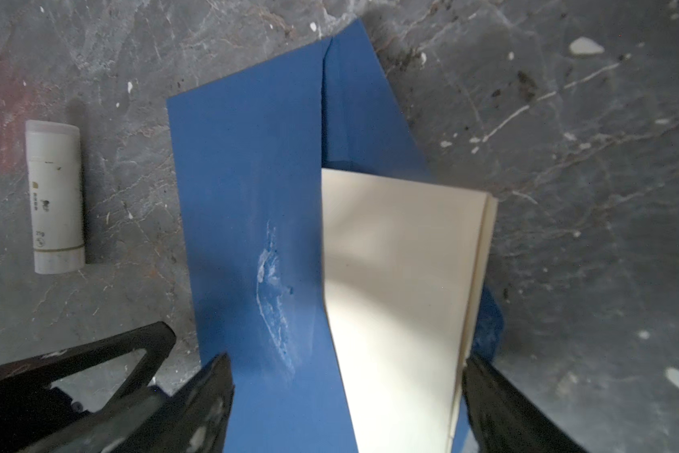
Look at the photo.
[request] The envelope: left or right of the hand?
[reply] Left
[request] How far would my fingertips travel in a straight line to get to the white glue stick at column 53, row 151? Roughly is fine. Spell it out.
[reply] Nine inches
[request] Estimate the vertical offset, in the gripper frame, from the end-effector axis to the envelope. Roughly is fine. Spell it out.
[reply] Up three inches
[request] How far ahead, along the approach direction, is the envelope from the gripper fingers? Roughly is fine. Spell it out.
[reply] Three inches
